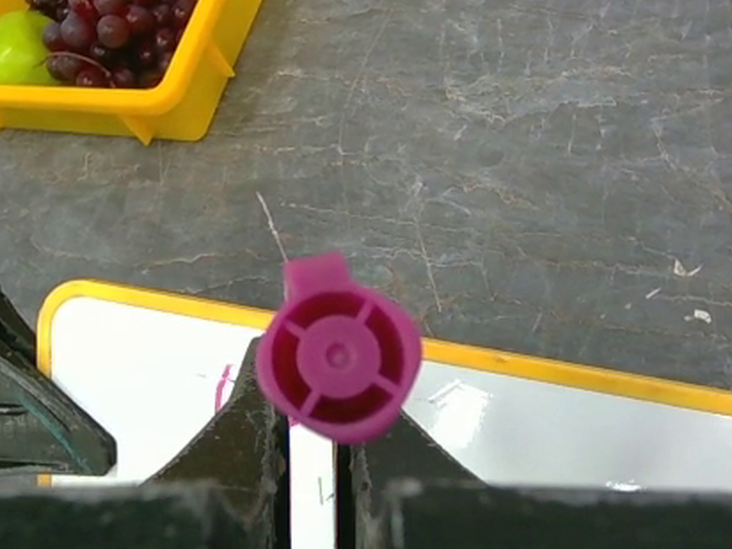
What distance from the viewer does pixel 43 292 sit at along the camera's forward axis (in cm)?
44.8

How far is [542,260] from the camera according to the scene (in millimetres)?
360

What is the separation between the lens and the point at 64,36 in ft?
1.452

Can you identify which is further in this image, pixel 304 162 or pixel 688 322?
pixel 304 162

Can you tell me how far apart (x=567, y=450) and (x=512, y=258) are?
0.185 meters

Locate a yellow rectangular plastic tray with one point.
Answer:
(98,119)

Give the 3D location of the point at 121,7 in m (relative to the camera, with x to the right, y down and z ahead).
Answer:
(-0.161, -0.176, 0.447)

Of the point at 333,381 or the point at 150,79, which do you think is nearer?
the point at 333,381

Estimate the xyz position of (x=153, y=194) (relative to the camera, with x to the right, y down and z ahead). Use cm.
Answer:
(-14.2, -5.3, 45.6)

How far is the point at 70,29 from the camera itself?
1.445 feet

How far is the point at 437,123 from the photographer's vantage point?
0.415 meters

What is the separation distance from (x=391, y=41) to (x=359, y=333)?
1.340 ft

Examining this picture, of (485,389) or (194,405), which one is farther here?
(194,405)

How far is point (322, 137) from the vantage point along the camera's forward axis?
0.436m

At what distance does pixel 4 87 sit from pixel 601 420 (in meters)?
0.436

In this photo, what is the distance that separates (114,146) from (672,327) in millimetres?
377

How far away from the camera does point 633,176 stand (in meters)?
0.366

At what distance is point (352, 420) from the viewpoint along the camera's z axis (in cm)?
7.7
